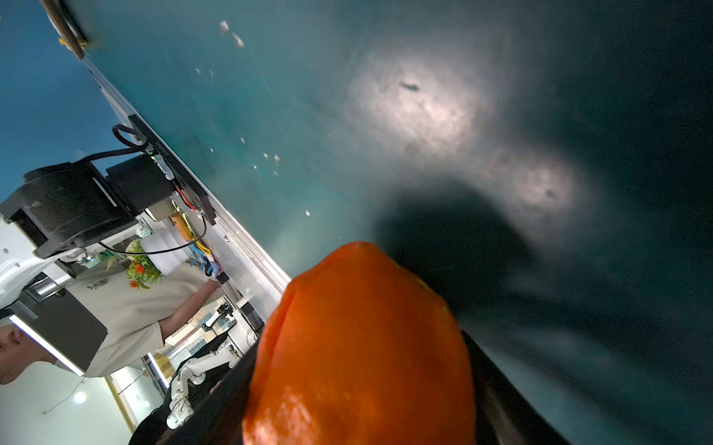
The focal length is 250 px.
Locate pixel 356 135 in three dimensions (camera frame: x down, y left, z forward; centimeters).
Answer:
(-2.3, 0.0, 8.4)

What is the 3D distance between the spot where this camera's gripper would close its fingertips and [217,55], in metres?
0.138

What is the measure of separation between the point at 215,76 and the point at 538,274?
16.1 cm

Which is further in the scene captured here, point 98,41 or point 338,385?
point 98,41

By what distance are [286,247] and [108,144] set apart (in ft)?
2.149

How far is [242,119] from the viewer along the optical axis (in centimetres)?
13.6

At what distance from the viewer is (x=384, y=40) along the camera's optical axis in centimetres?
6.1

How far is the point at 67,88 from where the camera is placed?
1.557 ft

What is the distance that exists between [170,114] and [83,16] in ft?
0.568

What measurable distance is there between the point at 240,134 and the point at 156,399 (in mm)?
5411

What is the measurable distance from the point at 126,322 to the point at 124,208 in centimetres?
100.8

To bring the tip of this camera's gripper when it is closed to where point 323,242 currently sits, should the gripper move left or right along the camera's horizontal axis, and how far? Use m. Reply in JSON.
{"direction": "left", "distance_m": 0.020}

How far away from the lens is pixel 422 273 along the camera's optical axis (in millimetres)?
98

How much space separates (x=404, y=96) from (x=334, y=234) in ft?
0.266

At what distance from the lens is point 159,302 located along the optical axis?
105.8 cm

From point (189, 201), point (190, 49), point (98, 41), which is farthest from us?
point (189, 201)

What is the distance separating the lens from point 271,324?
0.072 m

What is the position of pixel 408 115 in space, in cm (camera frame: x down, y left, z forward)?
(-2.4, -1.4, 6.7)

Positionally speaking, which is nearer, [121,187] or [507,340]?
[507,340]

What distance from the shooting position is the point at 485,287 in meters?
0.080

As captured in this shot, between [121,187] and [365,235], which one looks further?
[121,187]

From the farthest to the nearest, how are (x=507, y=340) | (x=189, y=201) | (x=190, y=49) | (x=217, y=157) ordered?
(x=189, y=201) > (x=217, y=157) > (x=190, y=49) > (x=507, y=340)

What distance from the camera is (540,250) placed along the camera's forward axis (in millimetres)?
62

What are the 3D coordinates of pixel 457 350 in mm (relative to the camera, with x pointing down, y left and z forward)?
(35, -27, 66)

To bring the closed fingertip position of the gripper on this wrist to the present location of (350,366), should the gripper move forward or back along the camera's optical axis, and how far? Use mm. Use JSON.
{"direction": "back", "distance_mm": 38}

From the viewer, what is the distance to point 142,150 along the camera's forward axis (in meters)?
0.348

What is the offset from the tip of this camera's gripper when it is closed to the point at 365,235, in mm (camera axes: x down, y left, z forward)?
(-40, -4, 16)
